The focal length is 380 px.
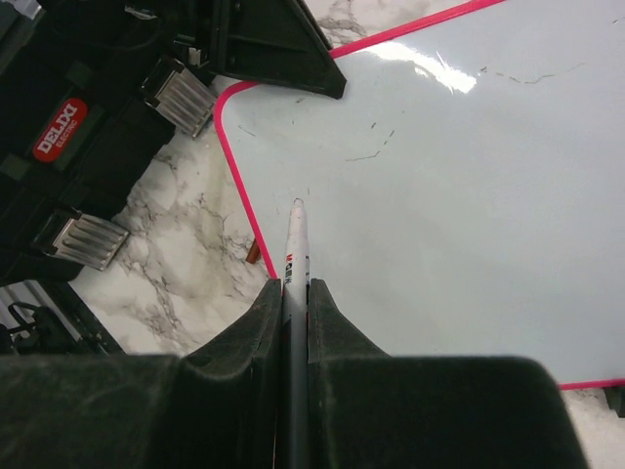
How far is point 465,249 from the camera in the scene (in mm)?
286

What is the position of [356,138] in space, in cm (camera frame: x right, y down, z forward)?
(3.0, -7.0, 27.1)

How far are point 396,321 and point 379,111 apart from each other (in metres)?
0.168

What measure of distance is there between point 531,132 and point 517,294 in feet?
0.398

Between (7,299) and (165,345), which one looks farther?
(7,299)

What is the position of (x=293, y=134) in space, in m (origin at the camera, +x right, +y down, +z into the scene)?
(-0.016, -0.074, 0.276)

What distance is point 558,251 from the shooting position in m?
0.274

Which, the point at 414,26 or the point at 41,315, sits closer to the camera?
the point at 414,26

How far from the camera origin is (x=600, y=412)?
0.317 metres

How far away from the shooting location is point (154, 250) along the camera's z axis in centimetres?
50.9

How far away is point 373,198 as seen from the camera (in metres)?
0.285

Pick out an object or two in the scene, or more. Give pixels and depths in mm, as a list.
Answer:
- slim white marker pen (295, 245): 153 mm

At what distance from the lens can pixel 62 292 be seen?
54.7 cm

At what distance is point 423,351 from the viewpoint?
0.324 meters

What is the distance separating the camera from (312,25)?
250 millimetres

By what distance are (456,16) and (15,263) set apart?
505mm

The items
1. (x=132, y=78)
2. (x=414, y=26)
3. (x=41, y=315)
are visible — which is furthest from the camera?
(x=41, y=315)

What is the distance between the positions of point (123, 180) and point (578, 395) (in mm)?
566
